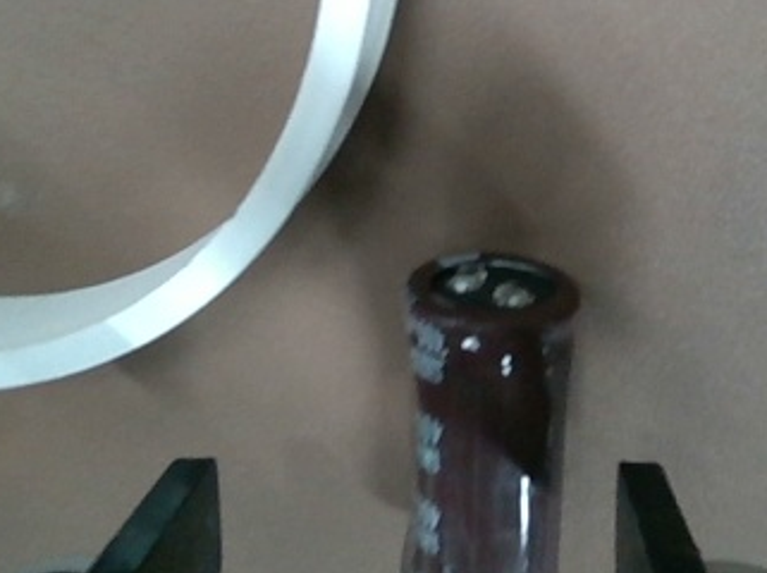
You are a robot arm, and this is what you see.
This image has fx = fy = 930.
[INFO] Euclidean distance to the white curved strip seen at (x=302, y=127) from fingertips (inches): 3.0
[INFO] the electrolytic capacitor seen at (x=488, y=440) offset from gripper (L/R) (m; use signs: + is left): -0.013
